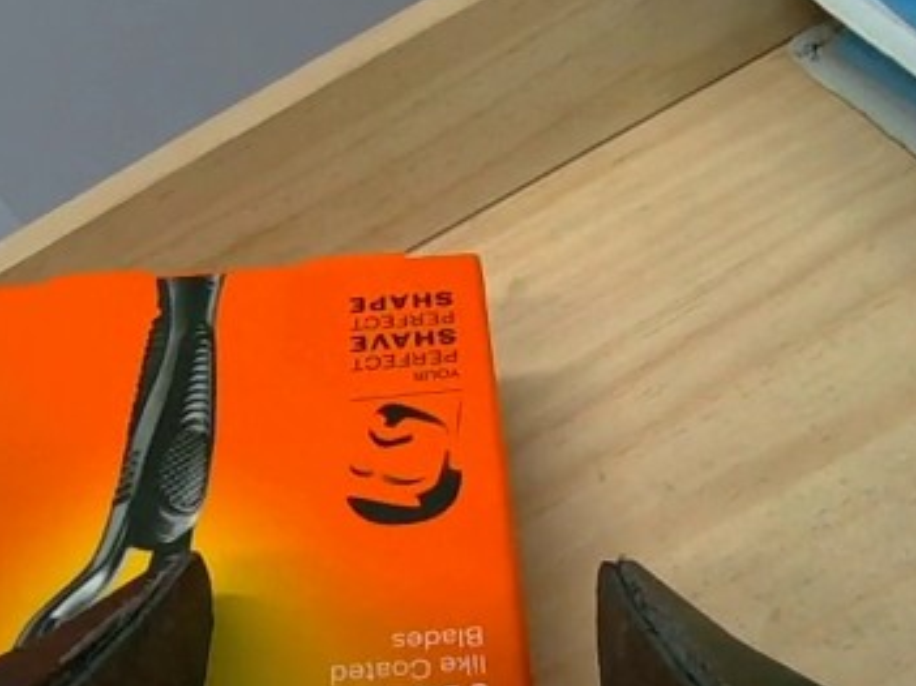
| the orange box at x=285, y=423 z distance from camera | 0.18 m |
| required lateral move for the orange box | left |
